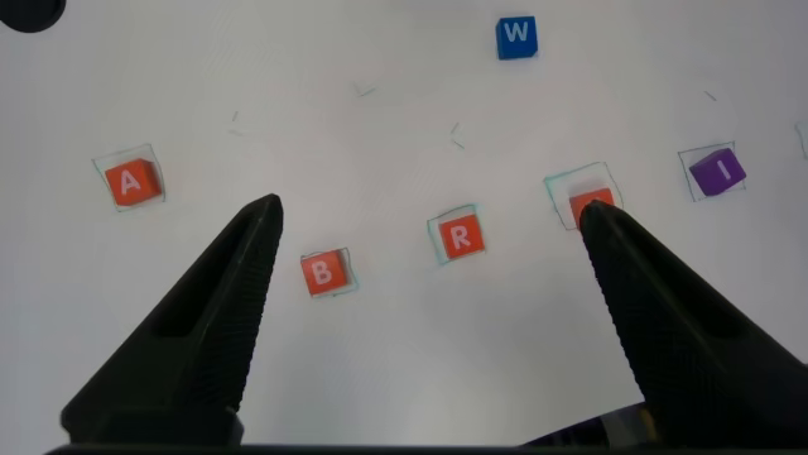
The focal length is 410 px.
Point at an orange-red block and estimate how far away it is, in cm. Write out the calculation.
Position in the image: (133, 178)
Edge pixels: (127, 162), (140, 202)
Span in the image = sqrt((140 - 127)^2 + (202 - 162)^2) = 42 px
Actual span: about 3.3 cm
Depth = focal length * actual span / span in the image = 410 * 3.3 / 42 = 32.2 cm
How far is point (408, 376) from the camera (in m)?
0.340
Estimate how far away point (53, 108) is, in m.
0.335
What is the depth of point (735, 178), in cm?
33.9
